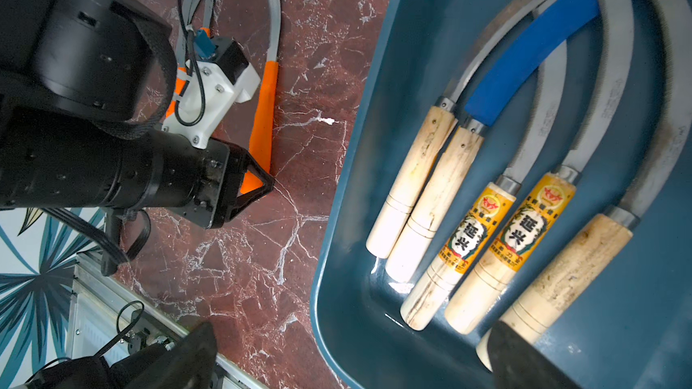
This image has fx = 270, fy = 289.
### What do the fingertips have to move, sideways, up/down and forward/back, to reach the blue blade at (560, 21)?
0.144 m right, 0.095 m up, 0.152 m forward

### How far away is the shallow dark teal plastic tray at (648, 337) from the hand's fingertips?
0.219 m

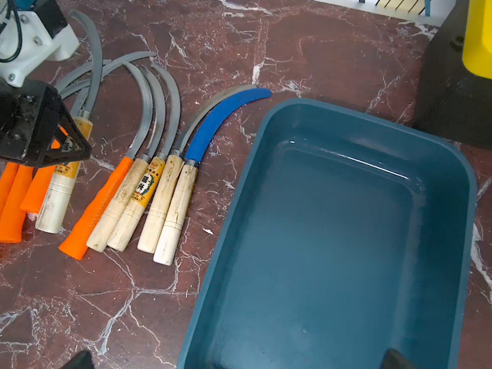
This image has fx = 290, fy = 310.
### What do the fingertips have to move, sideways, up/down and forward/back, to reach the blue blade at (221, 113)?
0.024 m left, 0.007 m up, 0.375 m forward

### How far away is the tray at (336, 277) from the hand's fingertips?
0.296 m

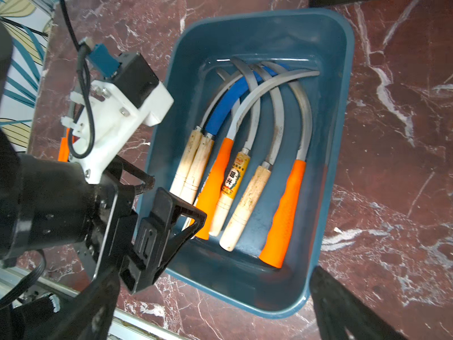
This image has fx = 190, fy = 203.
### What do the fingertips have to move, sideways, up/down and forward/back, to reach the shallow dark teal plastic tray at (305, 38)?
0.132 m right, 0.120 m up, 0.263 m forward

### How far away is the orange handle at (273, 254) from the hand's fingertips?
0.201 m

